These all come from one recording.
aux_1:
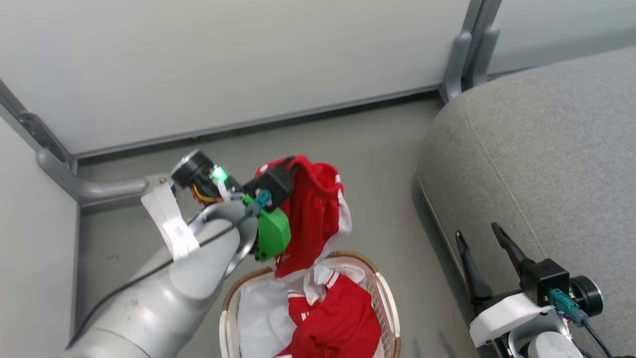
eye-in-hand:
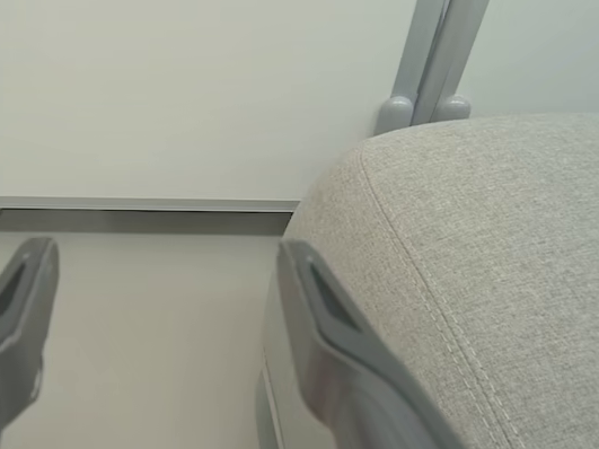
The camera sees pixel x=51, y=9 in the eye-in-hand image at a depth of 55 cm.
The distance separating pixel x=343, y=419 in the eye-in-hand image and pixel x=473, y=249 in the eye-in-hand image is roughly 26 cm.
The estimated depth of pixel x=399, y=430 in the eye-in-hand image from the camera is 7 cm.
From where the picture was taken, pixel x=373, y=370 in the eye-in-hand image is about 8 cm away.
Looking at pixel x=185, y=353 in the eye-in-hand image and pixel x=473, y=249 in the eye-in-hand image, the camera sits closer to pixel x=473, y=249 in the eye-in-hand image.
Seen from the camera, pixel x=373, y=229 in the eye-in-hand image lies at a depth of 37 cm.
